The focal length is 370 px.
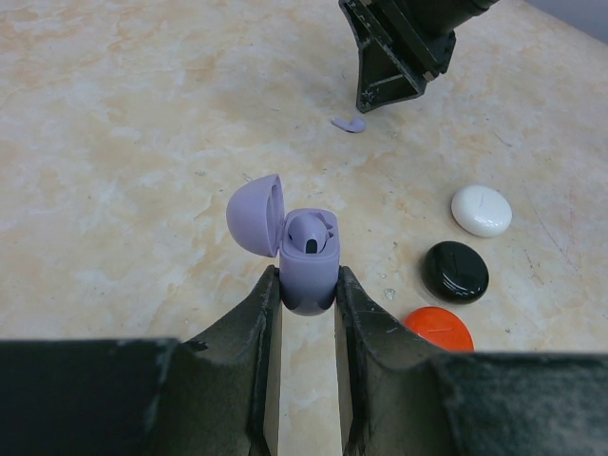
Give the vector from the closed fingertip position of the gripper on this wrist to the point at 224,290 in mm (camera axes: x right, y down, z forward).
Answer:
(-58, 22, 101)

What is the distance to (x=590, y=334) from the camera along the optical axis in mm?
276

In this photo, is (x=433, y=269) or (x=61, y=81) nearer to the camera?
(x=433, y=269)

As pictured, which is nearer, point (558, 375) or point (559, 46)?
point (558, 375)

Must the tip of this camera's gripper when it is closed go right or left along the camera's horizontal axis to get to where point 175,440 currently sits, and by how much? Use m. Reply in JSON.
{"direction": "left", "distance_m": 0.016}

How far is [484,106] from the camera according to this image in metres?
0.417

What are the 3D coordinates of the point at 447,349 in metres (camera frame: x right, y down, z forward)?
(0.087, 0.075, 0.230)

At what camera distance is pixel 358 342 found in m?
0.079

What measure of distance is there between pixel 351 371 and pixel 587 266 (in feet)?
1.042

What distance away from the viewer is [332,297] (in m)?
0.126

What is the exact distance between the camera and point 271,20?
448 millimetres

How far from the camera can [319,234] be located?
0.119 m

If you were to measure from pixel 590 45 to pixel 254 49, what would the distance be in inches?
19.97

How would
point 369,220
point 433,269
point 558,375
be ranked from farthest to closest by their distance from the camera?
point 369,220, point 433,269, point 558,375

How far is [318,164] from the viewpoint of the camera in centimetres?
32.8

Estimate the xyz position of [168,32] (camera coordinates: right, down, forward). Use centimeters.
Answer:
(-15.3, -21.4, 40.2)

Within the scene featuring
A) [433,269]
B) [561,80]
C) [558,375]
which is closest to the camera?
[558,375]

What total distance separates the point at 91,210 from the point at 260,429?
0.803ft

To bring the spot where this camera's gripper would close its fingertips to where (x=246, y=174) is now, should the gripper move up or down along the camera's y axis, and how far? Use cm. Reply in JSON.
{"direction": "up", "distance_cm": 6.4}

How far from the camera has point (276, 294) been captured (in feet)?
0.386

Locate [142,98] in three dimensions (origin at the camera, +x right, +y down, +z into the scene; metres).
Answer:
(-0.154, -0.120, 0.339)

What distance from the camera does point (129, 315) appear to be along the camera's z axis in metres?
0.232

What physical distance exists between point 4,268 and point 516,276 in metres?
0.366

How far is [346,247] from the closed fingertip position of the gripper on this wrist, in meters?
0.139

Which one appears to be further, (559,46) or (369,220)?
(559,46)

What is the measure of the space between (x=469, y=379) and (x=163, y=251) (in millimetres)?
255

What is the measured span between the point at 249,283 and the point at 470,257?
0.163 metres
